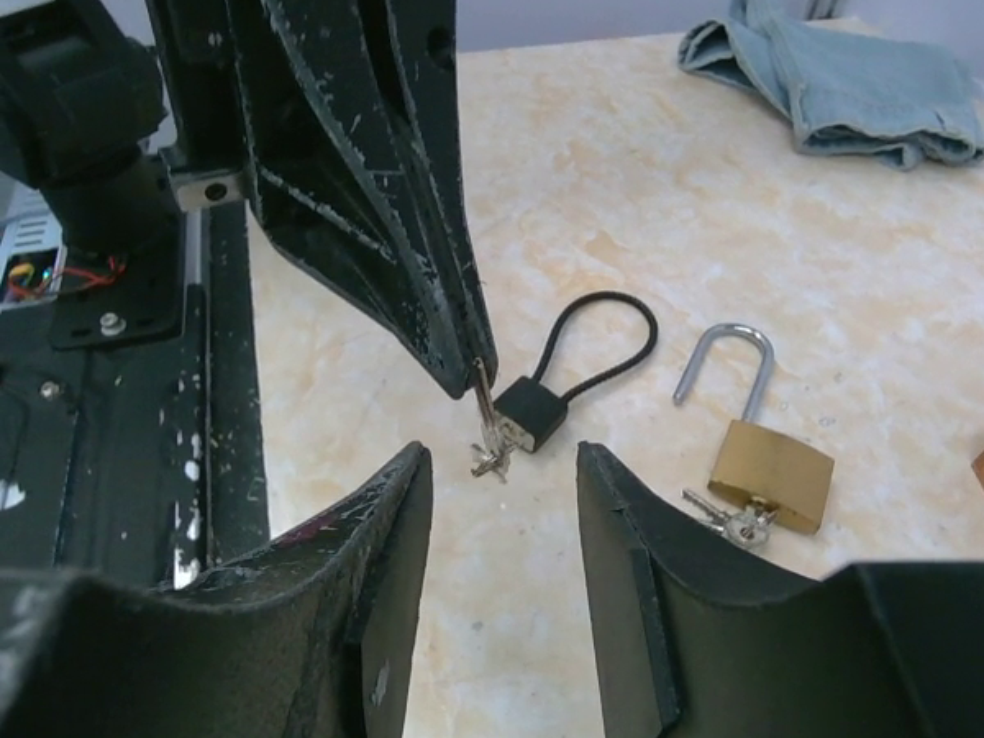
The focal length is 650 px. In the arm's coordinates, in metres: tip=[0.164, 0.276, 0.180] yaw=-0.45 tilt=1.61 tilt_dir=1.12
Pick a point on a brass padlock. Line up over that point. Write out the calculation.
Brass padlock: at (766, 466)
Spot straight below the gripper: (488, 682)
Error right in the picture ~ 0.140 m
Error up in the picture ~ 0.100 m
Picture right, in the arm's axes = (cos(yaw), sin(yaw)) = (cos(-0.45), sin(-0.45)) = (0.900, -0.435)
Picture up, in the arm's axes = (-sin(yaw), cos(yaw)) = (0.435, 0.900)
Move = error right * picture right + error up * picture up = 0.140 * (0.900, -0.435) + 0.100 * (0.435, 0.900) = (0.170, 0.029) m
New position = tip + move = (0.164, 0.276) + (0.170, 0.029) = (0.334, 0.305) m
Length of the move = sqrt(0.170**2 + 0.029**2) = 0.172 m
Lined up to begin with (within 0.02 m)? 0.172 >= 0.02, so no
